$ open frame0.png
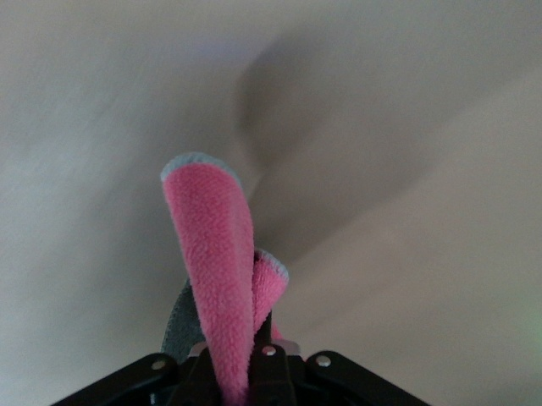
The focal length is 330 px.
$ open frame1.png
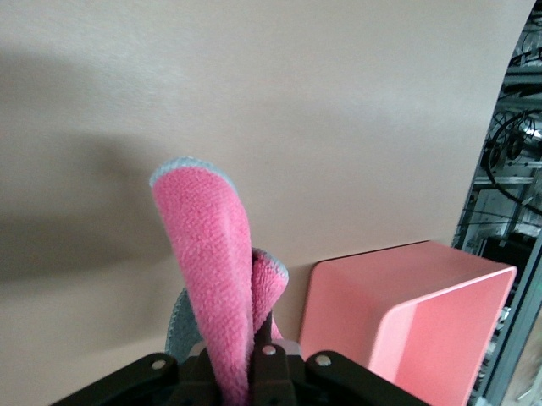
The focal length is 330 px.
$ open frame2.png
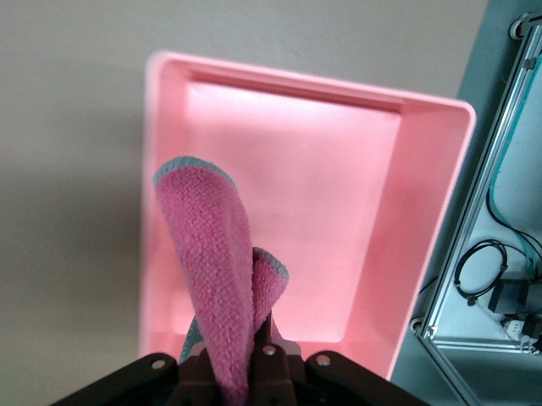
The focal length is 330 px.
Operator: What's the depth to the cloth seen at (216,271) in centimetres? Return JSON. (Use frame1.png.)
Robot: {"value_cm": 11.1}
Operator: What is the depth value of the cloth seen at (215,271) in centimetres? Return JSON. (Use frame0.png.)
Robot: {"value_cm": 11.2}
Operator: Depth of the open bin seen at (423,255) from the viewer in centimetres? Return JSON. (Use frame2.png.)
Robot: {"value_cm": 29.3}
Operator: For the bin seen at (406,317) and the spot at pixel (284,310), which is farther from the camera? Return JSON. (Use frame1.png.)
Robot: {"value": "bin seen at (406,317)"}
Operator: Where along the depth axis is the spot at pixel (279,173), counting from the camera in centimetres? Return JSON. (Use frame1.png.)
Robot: {"value_cm": 28.5}
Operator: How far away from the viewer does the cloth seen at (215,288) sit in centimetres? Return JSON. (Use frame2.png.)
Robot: {"value_cm": 10.9}
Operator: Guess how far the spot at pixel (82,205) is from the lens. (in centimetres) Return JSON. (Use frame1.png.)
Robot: {"value_cm": 20.9}
